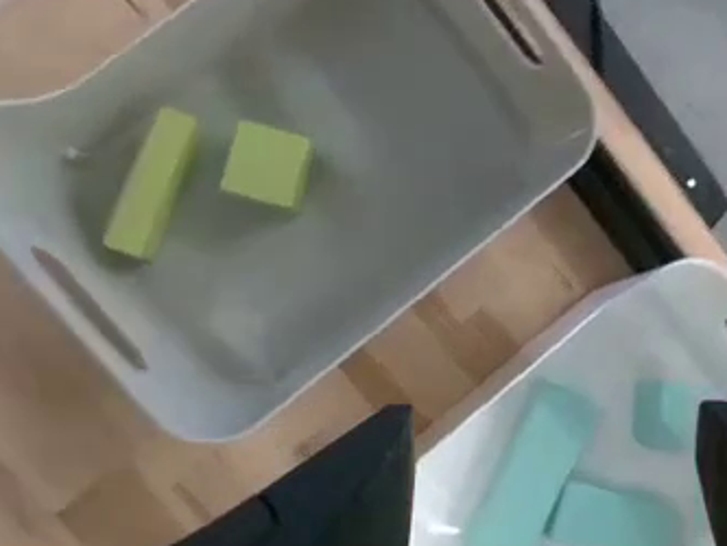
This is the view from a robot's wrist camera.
Seen from the camera, point (175, 267) lies at a depth of 33.8 centimeters.
distance from point (389, 18) to point (527, 278) is roughly 13.8 centimeters
From the viewpoint of this photo, point (60, 206) is 32.6 centimeters away.
The 3D distance between point (60, 206) and point (97, 381) comes to 7.7 centimeters.
The depth at point (97, 381) is 33.9 centimeters.
In camera coordinates, point (527, 278) has a depth of 34.0 centimeters.
Point (175, 267) and point (304, 223) are 6.0 centimeters apart.
